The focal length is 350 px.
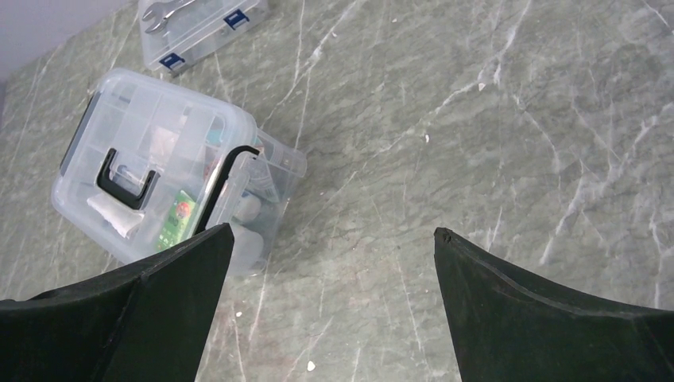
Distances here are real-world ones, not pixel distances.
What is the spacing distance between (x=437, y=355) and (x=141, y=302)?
292 mm

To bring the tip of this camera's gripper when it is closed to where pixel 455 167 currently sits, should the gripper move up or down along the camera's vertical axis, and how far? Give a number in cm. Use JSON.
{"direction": "up", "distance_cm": 4.0}

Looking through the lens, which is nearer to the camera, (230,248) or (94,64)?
(230,248)

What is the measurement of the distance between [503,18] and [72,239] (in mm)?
685

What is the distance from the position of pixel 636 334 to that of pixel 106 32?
0.827 m

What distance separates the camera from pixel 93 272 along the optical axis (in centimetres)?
51.7

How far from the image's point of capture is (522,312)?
7.4 centimetres

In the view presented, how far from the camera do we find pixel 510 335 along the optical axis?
0.079 m

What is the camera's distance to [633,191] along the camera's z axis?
281mm

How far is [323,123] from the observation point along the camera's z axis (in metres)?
0.410

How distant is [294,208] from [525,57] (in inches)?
11.35

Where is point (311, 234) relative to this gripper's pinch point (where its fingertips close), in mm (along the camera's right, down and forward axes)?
(-29, 32, 238)

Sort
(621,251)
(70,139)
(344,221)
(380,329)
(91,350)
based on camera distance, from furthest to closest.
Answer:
(70,139) > (344,221) > (380,329) > (621,251) > (91,350)

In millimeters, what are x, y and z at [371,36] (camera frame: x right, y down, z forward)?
(34, -183, 411)

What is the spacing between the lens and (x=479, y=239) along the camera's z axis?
31.9 centimetres

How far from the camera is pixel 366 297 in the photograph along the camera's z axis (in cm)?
34.8

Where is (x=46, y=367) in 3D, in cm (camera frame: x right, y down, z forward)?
(-5.2, 3.1, 6.0)

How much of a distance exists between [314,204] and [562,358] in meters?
0.341

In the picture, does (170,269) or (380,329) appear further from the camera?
(380,329)

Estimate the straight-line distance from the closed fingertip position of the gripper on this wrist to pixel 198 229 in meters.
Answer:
0.175

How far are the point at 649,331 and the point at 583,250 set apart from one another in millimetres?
291

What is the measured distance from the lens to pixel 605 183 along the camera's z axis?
289 mm

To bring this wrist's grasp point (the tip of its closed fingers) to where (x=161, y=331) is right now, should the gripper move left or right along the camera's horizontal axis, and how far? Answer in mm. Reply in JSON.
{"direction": "left", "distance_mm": 44}

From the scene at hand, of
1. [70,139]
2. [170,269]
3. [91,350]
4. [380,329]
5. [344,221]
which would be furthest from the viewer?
[70,139]

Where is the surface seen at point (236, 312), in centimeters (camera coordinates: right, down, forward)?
(-12.6, 14.4, 40.4)

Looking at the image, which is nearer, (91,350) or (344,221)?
(91,350)

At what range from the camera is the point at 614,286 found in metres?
0.273
